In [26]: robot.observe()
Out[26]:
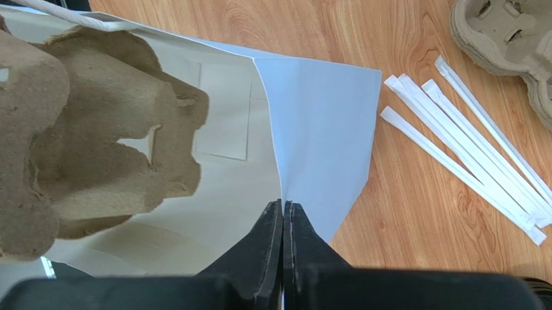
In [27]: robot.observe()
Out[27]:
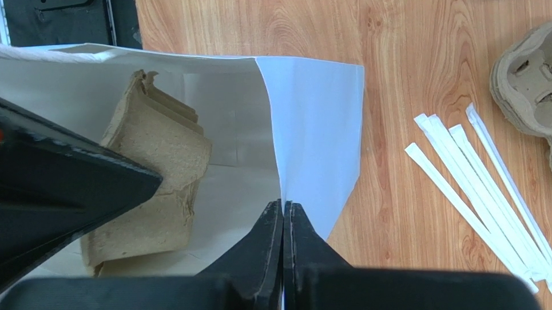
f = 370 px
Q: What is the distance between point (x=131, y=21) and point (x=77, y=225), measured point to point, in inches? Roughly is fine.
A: 15
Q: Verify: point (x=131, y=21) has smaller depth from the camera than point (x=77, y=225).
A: No
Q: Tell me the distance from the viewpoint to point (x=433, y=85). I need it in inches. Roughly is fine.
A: 17
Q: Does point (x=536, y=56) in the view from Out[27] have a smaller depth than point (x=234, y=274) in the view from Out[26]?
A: No
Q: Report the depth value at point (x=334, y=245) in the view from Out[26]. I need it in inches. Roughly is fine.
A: 17
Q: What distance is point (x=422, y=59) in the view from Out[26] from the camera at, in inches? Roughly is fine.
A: 17
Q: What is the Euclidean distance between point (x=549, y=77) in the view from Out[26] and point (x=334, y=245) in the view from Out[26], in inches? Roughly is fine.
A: 12
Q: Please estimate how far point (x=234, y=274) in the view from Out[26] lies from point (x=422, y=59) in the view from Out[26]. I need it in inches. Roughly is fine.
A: 16
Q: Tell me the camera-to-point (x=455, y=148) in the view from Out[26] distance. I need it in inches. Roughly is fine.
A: 17
